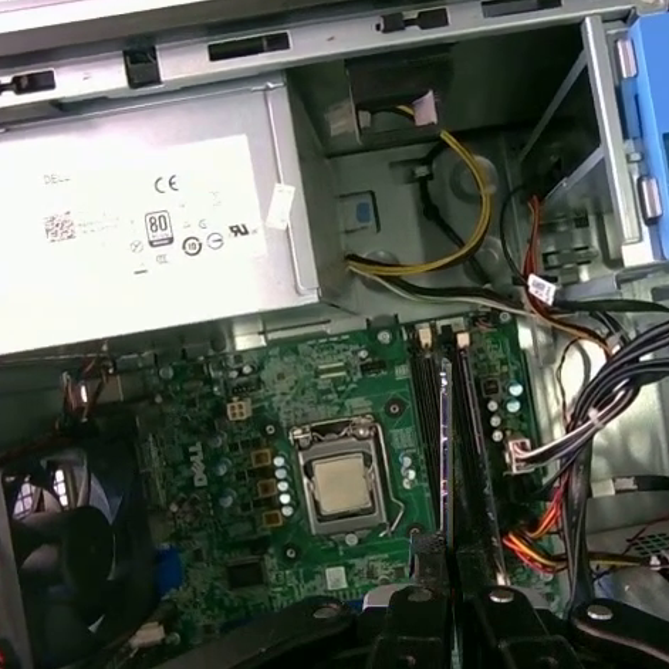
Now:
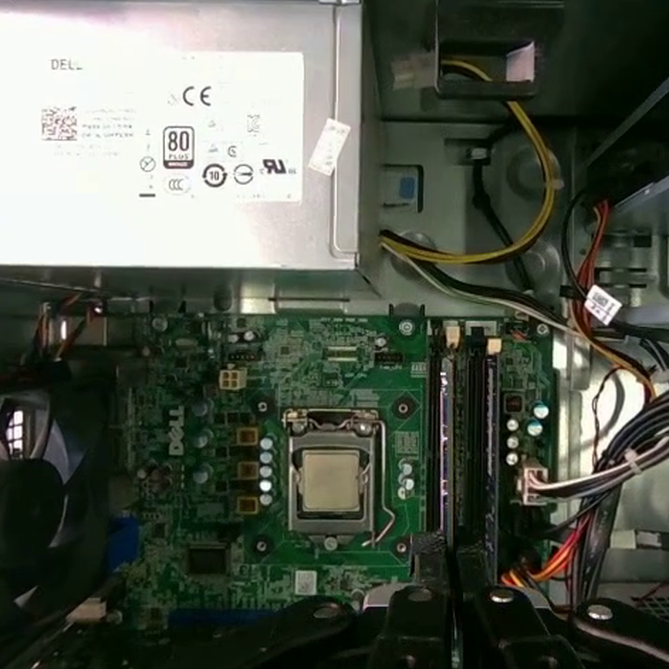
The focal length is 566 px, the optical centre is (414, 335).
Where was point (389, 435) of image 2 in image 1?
[386, 434]
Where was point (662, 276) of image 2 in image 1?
[603, 250]
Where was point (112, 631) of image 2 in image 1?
[172, 650]
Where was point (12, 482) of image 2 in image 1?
[68, 528]
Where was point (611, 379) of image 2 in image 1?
[574, 350]
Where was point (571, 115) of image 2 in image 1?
[495, 124]
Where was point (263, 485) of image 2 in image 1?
[283, 498]
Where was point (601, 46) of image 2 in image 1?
[497, 72]
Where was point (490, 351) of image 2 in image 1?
[461, 345]
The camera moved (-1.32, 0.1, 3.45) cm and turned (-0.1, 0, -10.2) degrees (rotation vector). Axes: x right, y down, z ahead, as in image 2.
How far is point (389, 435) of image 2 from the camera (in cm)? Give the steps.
Match in image 1: (386, 434)
Lens distortion: small
Corrected for the turn = (386, 434) rotated by (0.1, 0, 10.2) degrees = (369, 426)
Disparity in x = 369 - 389 = -20 px
Pixels from centre = 369 - 414 = -45 px
Depth = (focal length * move right - pixels from centre * move ahead) / disparity = (566 * (-1.32) - (-45) * 3.45) / (-20) = (-747.12 - (-155.25)) / (-20) = -591.87 / (-20) = 29.6 cm
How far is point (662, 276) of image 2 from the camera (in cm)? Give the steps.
Match in image 1: (603, 250)
Lens distortion: small
Corrected for the turn = (603, 250) rotated by (0.1, 0, 10.2) degrees = (615, 284)
Disparity in x = 615 - 662 = -47 px
Pixels from centre = 615 - 414 = 201 px
Depth = (focal length * move right - pixels from centre * move ahead) / disparity = (566 * (-1.32) - 201 * 3.45) / (-47) = (-747.12 - 693.45) / (-47) = -1440.57 / (-47) = 30.7 cm
